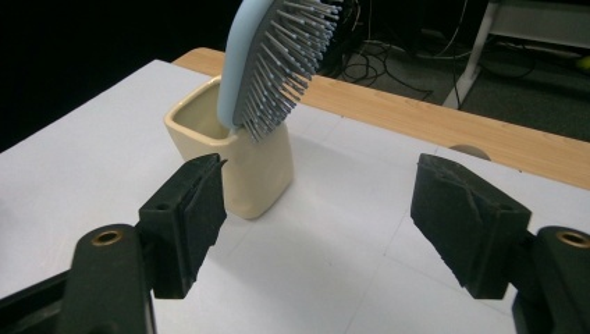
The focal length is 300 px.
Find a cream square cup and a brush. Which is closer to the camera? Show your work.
Cream square cup: at (256, 170), depth ~ 25.4 cm
Brush: at (281, 31), depth ~ 15.4 cm
Depths: 15.4 < 25.4
Closer: brush
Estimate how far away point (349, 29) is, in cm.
172.9
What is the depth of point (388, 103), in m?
0.43
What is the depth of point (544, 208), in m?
0.27
